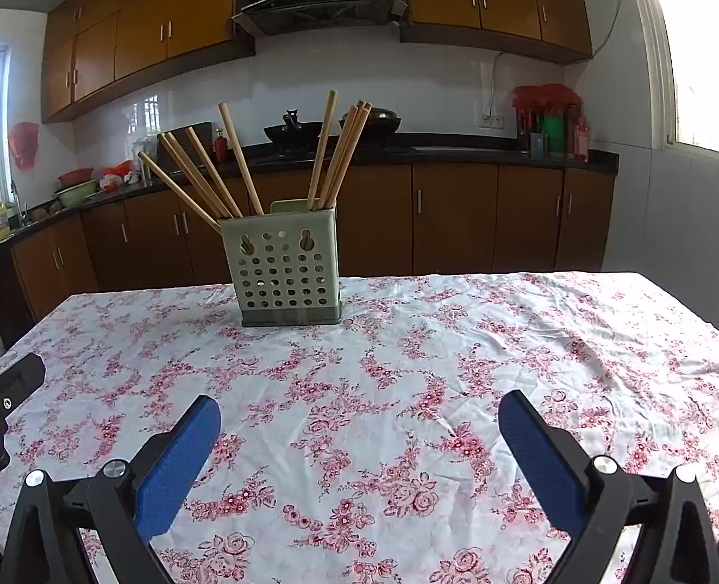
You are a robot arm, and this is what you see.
Is the point at (339, 315) more remote from the camera than the point at (309, 138)?
no
does the camera sit more than 40 cm from the point at (389, 431)
no
How far off is the point at (504, 209) from the point at (439, 270)? (in centimeters) No need to be exact. Leave out the unit.
44
Is the point at (266, 250) set back farther from the camera than the point at (439, 270)?
no
